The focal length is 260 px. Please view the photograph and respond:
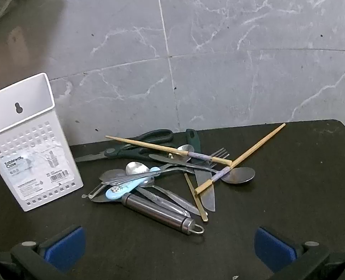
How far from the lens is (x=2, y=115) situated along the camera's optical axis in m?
0.345

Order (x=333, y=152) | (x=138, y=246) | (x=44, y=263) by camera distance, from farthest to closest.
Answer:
(x=333, y=152) → (x=138, y=246) → (x=44, y=263)

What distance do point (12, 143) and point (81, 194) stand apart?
12.7cm

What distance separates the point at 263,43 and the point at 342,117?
8.46 inches

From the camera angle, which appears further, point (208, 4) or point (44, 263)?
point (208, 4)

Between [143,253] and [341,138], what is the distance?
36.6 centimetres

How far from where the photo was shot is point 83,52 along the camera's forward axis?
0.408 metres

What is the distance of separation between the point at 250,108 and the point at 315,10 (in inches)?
8.31

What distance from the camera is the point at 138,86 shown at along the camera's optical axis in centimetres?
43.8

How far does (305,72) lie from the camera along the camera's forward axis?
40.5 cm

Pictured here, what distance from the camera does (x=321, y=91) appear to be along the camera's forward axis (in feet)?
1.371

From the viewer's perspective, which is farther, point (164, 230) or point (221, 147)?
point (221, 147)

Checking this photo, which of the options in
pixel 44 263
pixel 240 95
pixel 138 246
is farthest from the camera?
pixel 240 95

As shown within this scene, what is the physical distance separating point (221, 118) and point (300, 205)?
22.0 cm

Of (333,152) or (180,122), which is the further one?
(180,122)

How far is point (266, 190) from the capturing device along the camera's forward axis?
0.320m

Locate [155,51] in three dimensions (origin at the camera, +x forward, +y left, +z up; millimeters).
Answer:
(407, 27, 140)

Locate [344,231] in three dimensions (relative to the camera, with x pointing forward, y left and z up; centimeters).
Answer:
(24.0, -19.3, -9.7)

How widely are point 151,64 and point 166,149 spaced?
5.50 inches

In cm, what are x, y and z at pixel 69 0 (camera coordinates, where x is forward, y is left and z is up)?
(36.0, 16.1, 22.6)

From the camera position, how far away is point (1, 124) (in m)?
0.347

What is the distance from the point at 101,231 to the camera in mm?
304

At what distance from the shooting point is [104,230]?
305mm
